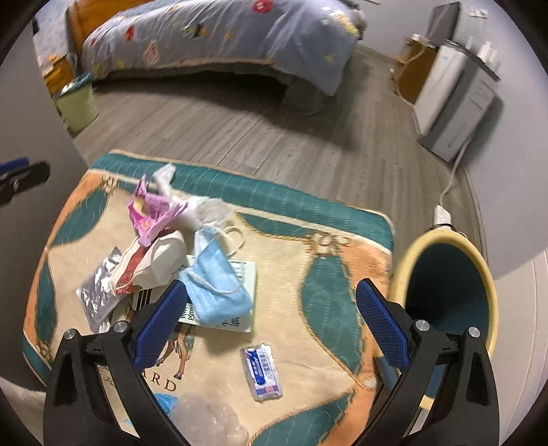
What's the camera's distance to point (441, 259) in cm?
Answer:
24.9
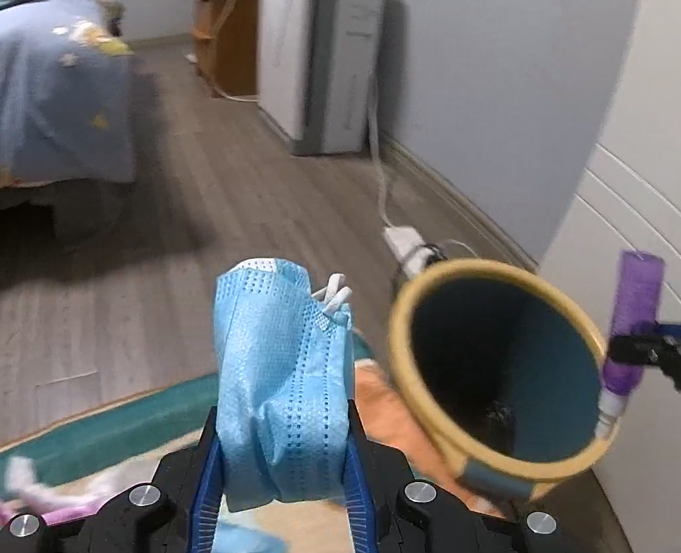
What's the camera's distance to point (199, 274) in cm?
Answer:
73.4
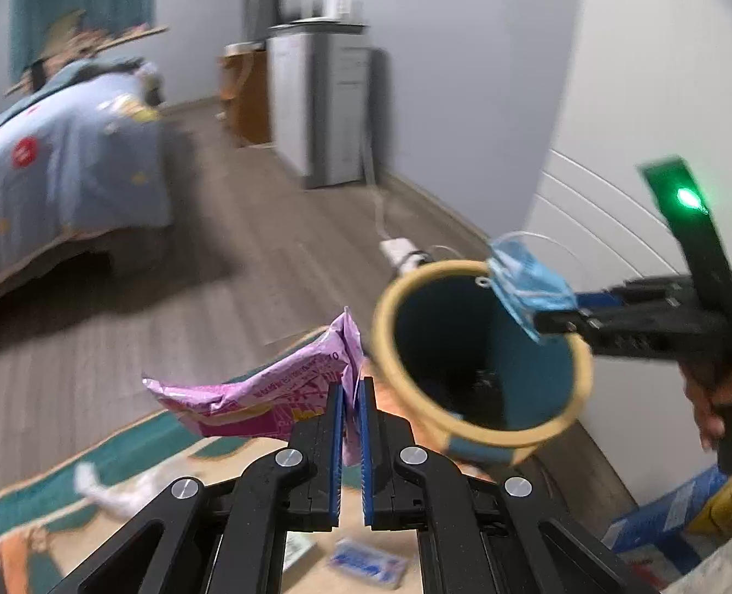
What's the camera's distance to point (376, 502) in cm?
Answer:
6.0
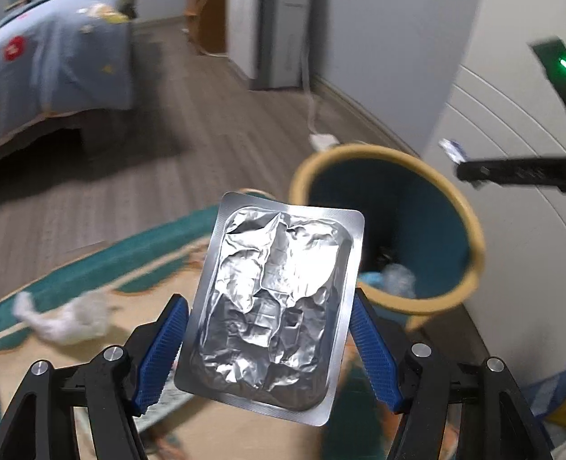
What's the camera's distance to point (209, 402) in cm?
Answer:
19.0
